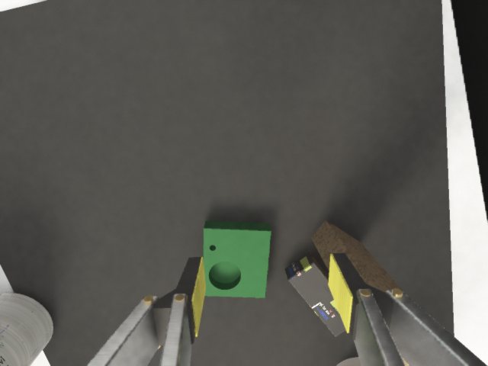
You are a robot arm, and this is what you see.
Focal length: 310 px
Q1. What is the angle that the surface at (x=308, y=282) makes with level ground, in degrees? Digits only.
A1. 0

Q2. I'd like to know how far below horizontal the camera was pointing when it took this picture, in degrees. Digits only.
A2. 74

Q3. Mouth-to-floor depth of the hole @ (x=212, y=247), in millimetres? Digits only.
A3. 4

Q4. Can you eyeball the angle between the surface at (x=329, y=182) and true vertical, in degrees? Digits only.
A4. 90

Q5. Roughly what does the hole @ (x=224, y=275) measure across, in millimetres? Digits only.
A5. 31

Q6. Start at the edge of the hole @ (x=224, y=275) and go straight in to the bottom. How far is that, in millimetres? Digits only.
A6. 11

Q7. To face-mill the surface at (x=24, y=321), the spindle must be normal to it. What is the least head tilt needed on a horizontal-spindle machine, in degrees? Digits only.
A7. 0

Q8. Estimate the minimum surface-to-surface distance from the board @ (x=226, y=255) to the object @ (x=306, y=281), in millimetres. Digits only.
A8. 19

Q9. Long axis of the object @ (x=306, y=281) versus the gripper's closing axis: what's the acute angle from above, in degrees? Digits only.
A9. 55

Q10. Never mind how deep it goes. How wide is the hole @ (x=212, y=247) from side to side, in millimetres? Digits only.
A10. 6

